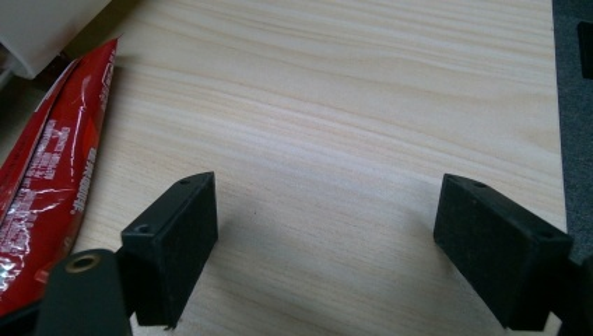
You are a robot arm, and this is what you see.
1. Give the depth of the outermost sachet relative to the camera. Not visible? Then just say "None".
Somewhere near 10.4 centimetres.
